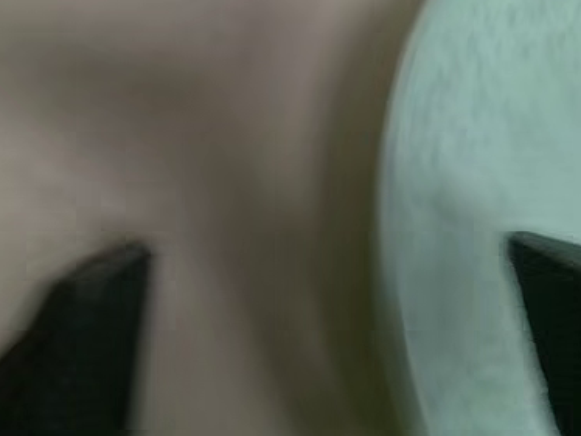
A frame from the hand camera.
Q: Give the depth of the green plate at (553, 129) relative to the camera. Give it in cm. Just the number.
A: 14.6
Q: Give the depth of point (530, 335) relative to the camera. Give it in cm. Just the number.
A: 9.5
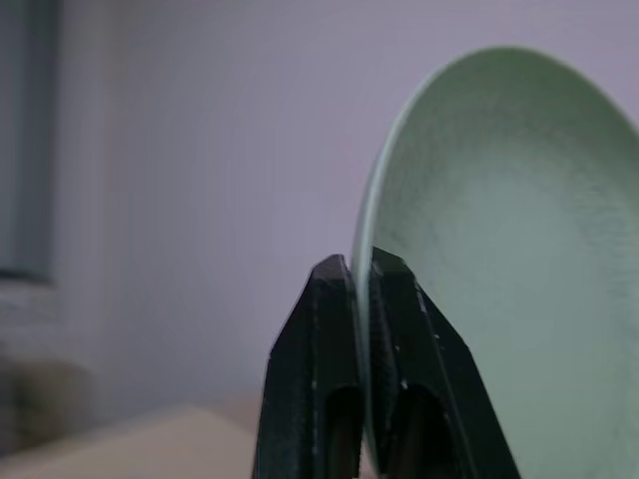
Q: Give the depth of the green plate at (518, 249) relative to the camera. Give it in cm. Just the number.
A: 14.1
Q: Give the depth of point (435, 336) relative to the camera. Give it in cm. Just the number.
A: 6.6
